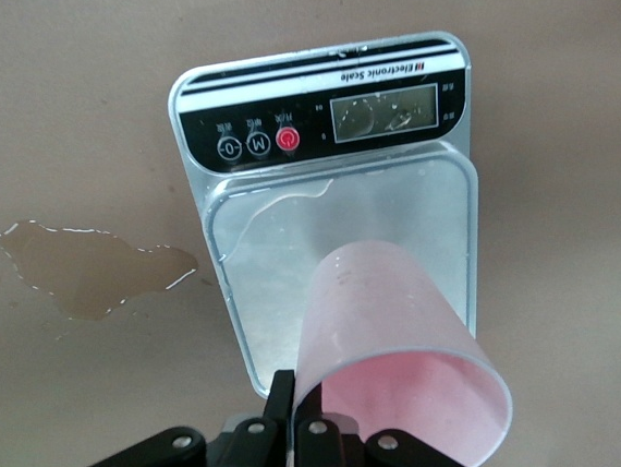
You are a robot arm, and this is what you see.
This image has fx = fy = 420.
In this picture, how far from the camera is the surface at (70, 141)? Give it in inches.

8.8in

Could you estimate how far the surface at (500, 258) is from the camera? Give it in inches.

11.2in

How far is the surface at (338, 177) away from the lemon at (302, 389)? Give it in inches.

Can't see any lemon

